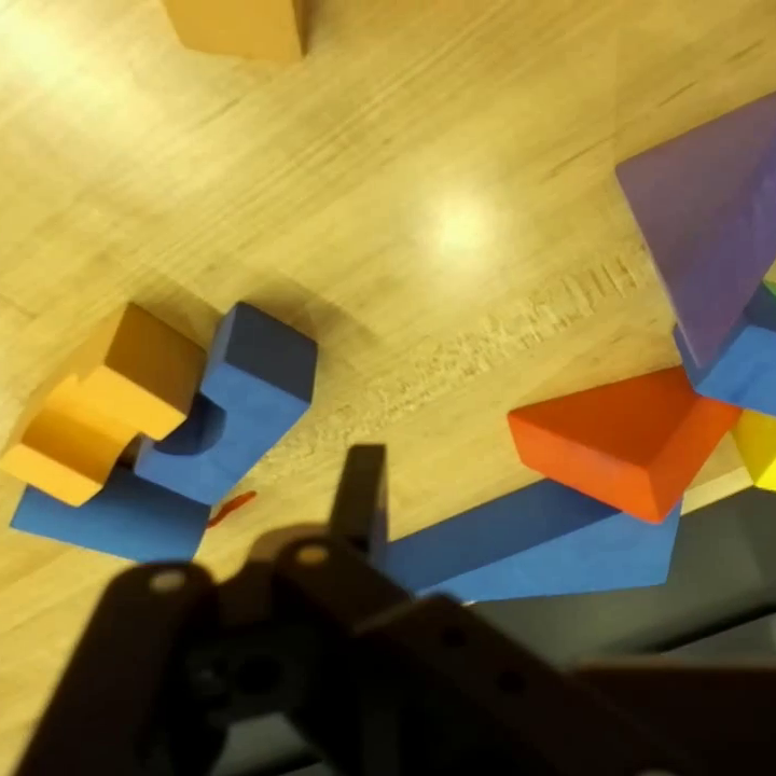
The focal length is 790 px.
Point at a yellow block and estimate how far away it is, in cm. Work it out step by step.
Pixel: (118, 395)
Endpoints: (32, 485), (180, 334)
Size in the image = √((180 − 32)² + (485 − 334)²) = 211 px
True size ≈ 8.4 cm
Distance = focal length × true size ÷ size in the image = 790 × 8.4 ÷ 211 = 31.5 cm
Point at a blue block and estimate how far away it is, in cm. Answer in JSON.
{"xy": [251, 402], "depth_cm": 29.5}
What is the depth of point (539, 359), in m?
0.341
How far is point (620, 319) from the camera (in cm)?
32.9
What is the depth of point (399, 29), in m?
0.246
